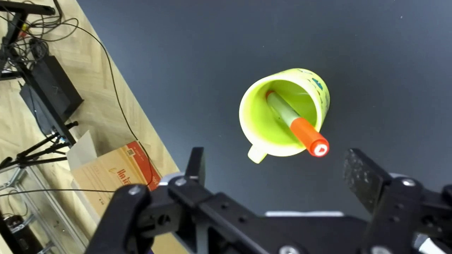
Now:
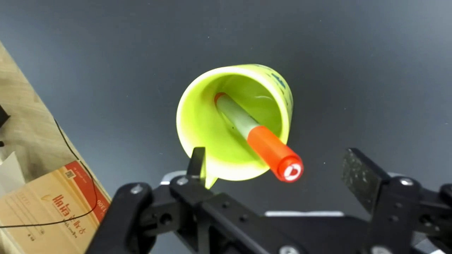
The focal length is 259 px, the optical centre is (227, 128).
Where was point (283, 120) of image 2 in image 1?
[318, 114]
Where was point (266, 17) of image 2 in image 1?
[311, 31]
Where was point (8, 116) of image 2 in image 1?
[82, 100]
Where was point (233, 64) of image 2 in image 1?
[283, 69]
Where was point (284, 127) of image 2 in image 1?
[318, 120]
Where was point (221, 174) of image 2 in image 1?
[270, 151]
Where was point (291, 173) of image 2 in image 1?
[319, 151]
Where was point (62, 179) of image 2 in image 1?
[125, 155]
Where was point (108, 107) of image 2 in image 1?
[181, 98]
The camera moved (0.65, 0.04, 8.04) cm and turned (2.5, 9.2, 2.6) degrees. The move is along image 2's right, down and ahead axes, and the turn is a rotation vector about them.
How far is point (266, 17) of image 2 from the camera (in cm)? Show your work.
Same point in image 1: (311, 31)
Lens distortion: small
Without the rotation = (311, 31) rotated by (-2.5, -9.2, -2.6) degrees = (262, 44)
Parallax in y = 44 - 17 = 27 px
Pixels from centre = 44 - 128 = -84 px
Depth = (focal length × move down - pixels from centre × move ahead) / parallax = (259 × 0.04 - (-84) × 8.04) / 27 = (10.36 - (-675.36)) / 27 = 685.72 / 27 = 25.4 cm
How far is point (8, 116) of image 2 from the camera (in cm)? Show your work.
Same point in image 1: (82, 100)
Lens distortion: small
Without the rotation = (82, 100) rotated by (-2.5, -9.2, -2.6) degrees = (21, 117)
Parallax in x = 21 - 8 = 13 px
Pixels from centre = 21 - 227 = -206 px
Depth = (focal length × move right - pixels from centre × move ahead) / parallax = (259 × 0.65 - (-206) × 8.04) / 13 = (168.35 - (-1656.24)) / 13 = 1824.59 / 13 = 140.4 cm
